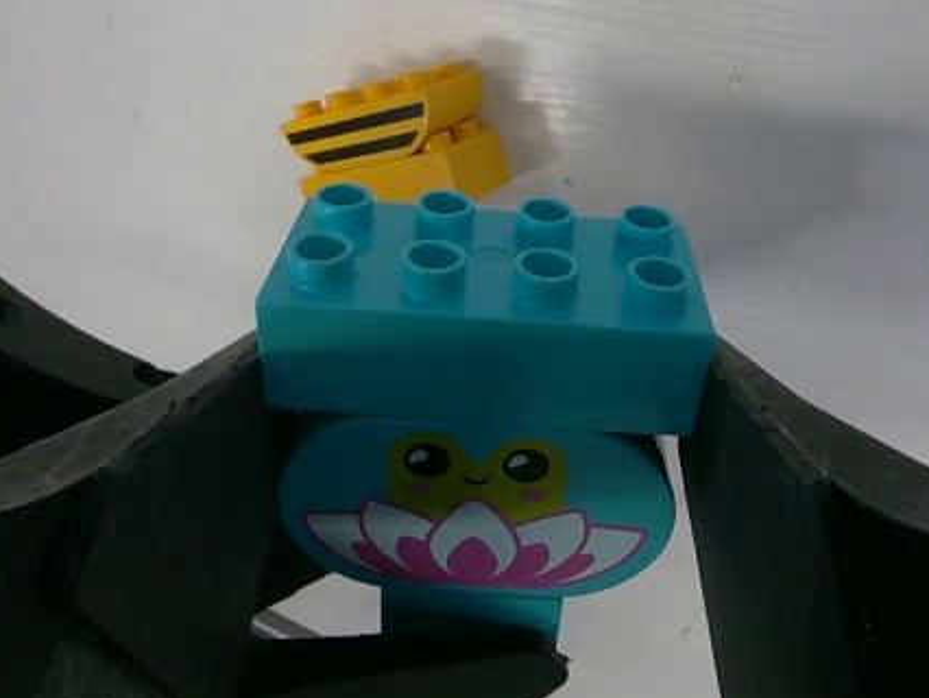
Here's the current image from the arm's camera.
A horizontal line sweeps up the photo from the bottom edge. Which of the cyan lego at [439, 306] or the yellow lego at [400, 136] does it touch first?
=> The cyan lego.
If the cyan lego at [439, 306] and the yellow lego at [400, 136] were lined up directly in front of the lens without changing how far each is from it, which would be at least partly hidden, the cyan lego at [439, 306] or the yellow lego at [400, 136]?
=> The yellow lego.
